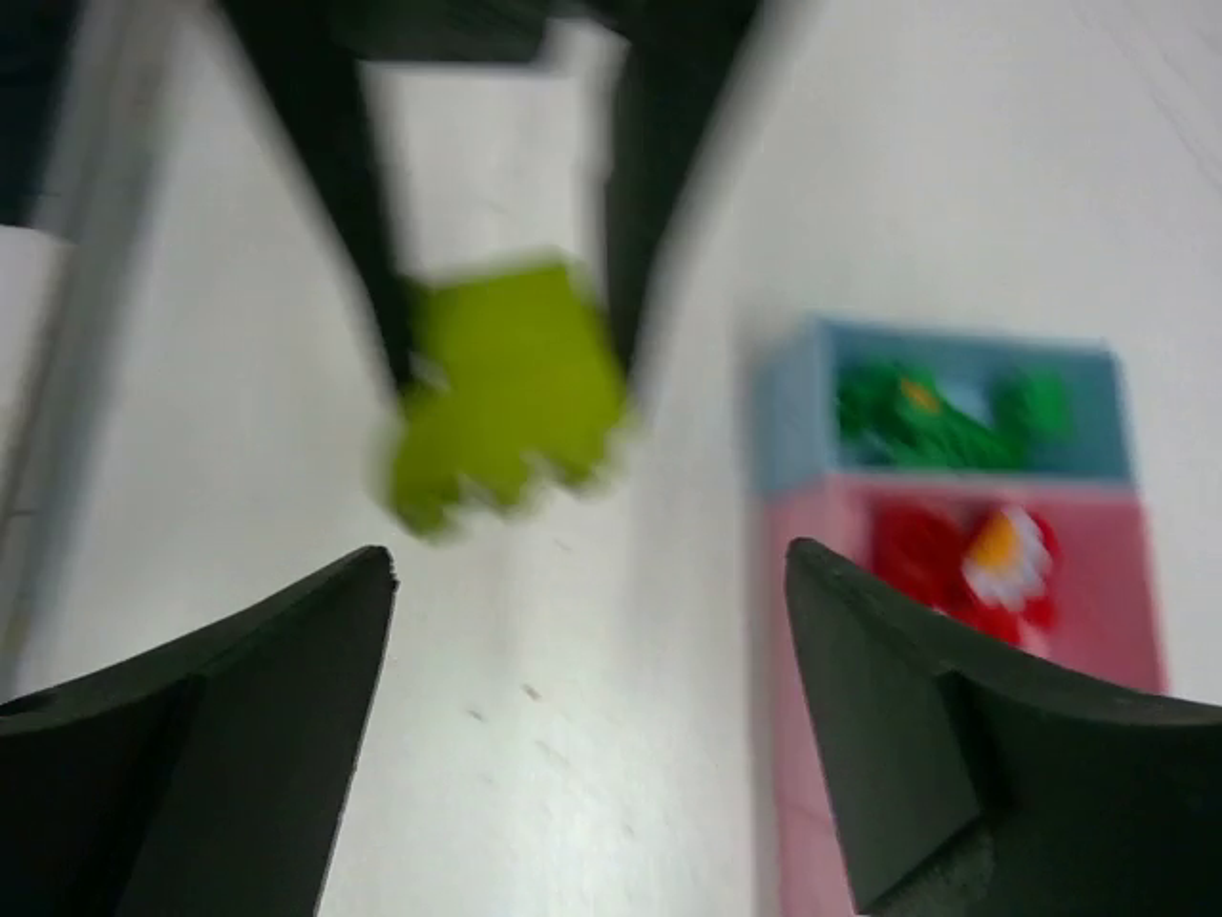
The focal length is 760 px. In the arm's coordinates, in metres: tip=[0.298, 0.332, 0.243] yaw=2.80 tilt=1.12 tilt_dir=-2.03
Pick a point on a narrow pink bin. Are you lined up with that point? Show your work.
Narrow pink bin: at (1104, 635)
Where the gripper would land if it went straight down: (494, 611)
Offset right in the picture: about 0.294 m
Offset up in the picture: about -0.014 m
Picture right, in the arm's axes = (cos(yaw), sin(yaw)) = (cos(2.80), sin(2.80)) = (-0.942, 0.335)
Picture up, in the arm's axes = (-sin(yaw), cos(yaw)) = (-0.335, -0.942)
Move = offset right * picture right + offset up * picture up = 0.294 * (-0.942, 0.335) + (-0.014) * (-0.335, -0.942) = (-0.272, 0.112) m
Target = tip + move = (0.298, 0.332) + (-0.272, 0.112) = (0.026, 0.444) m
Distance to move = sqrt((-0.272)^2 + 0.112^2) = 0.294 m
Lined up (within 0.02 m)? 0.294 >= 0.02, so no
